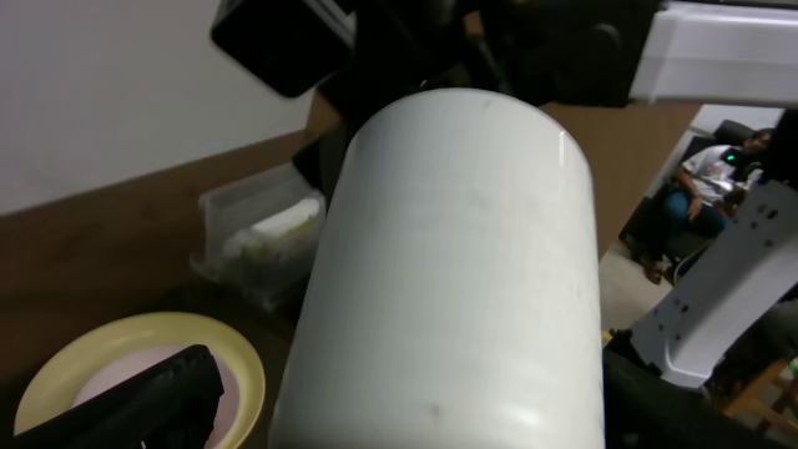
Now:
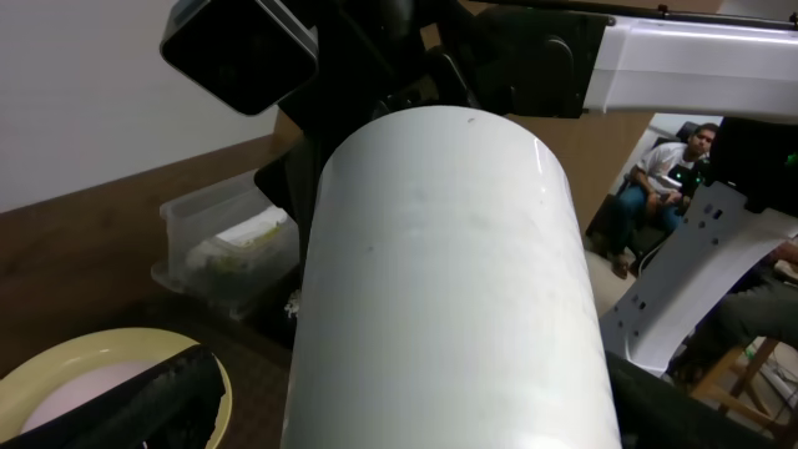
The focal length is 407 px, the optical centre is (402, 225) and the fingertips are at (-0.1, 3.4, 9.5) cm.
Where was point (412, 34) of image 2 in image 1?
[454, 21]
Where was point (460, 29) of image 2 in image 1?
[504, 16]
